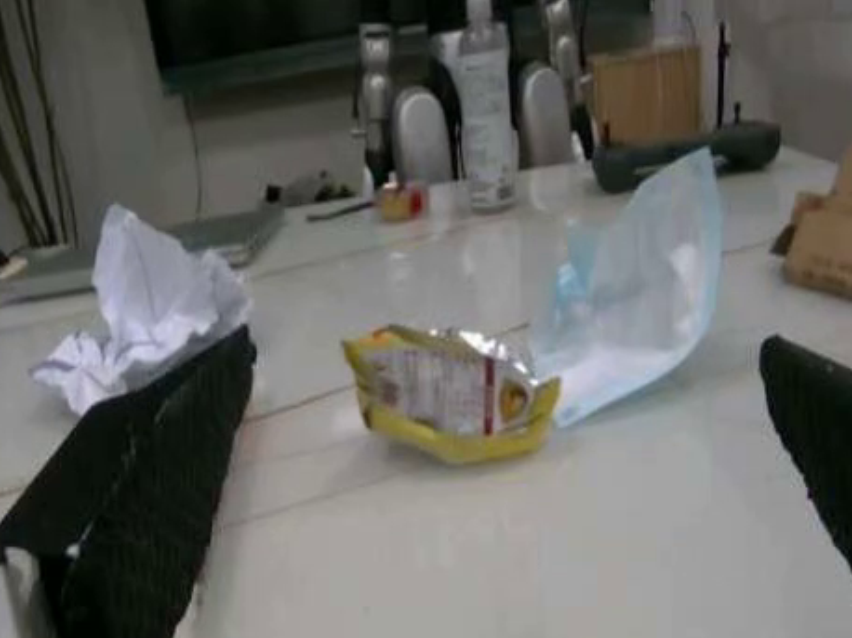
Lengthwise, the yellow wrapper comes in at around 0.10 meters.
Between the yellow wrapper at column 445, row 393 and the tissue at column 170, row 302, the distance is 0.28 meters.
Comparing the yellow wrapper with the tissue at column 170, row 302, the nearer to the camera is the yellow wrapper.
